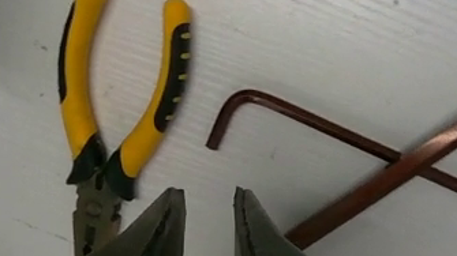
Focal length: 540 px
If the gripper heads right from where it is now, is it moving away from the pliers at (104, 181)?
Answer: yes
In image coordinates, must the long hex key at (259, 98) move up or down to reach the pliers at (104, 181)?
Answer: down
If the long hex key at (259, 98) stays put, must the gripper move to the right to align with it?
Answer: yes
